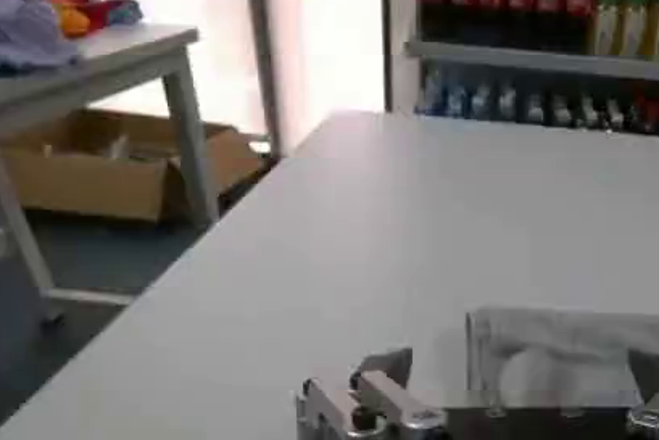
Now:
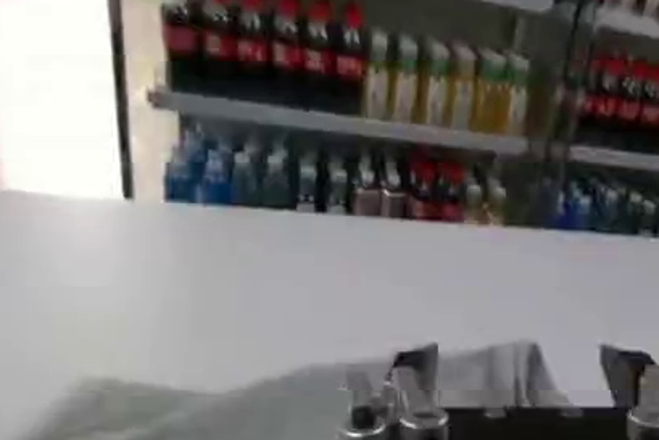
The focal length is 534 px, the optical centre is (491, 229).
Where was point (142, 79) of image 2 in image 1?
[401, 30]
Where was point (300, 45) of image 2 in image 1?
out of view
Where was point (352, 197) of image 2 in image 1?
hidden
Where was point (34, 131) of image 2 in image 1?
[309, 86]
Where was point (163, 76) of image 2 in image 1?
[415, 28]
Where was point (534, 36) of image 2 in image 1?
out of view
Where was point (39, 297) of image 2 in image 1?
[400, 184]
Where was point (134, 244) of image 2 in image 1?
[450, 150]
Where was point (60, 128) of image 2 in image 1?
[327, 83]
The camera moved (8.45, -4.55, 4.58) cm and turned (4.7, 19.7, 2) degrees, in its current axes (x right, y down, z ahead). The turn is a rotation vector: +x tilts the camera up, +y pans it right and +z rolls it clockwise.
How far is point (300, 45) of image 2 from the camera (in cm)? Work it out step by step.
Match in image 1: out of view, so can't triangulate
Depth ≈ 122.0 cm
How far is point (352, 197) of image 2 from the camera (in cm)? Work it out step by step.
Match in image 1: hidden, so can't triangulate
Depth ≈ 138.8 cm
